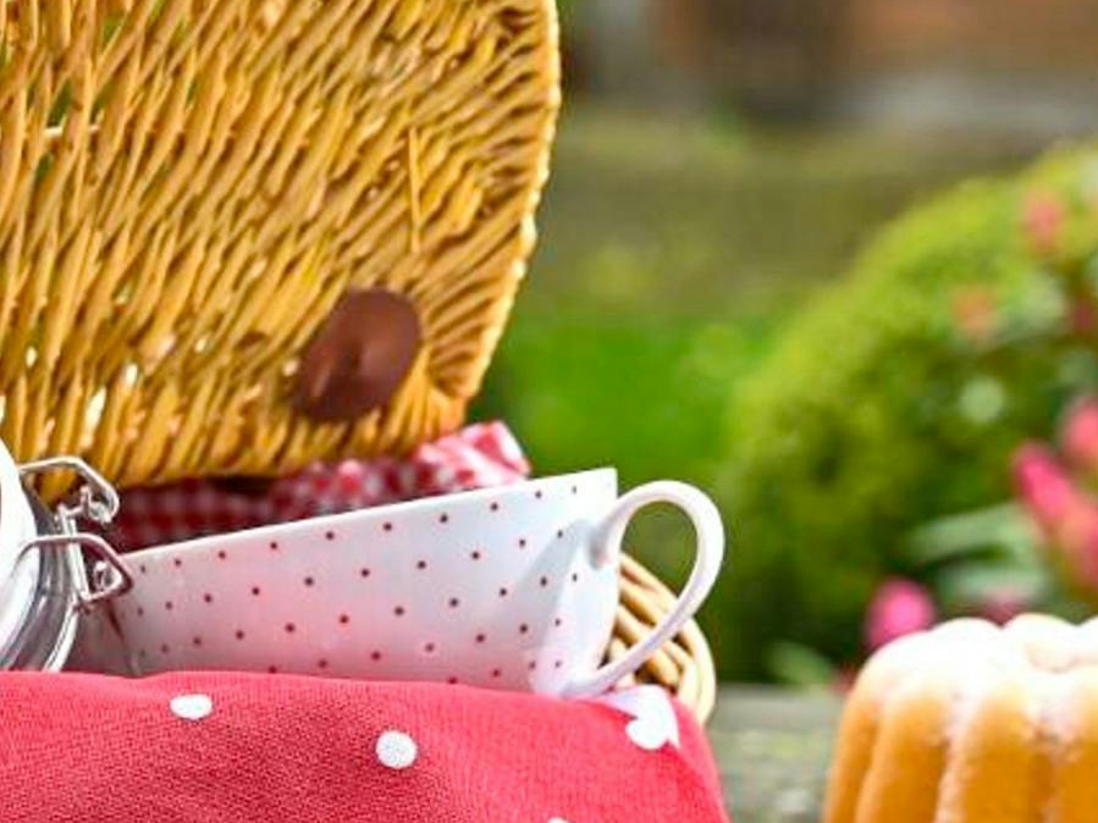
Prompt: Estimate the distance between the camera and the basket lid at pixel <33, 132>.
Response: 126 centimeters

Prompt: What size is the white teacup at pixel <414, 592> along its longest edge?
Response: 13 centimeters

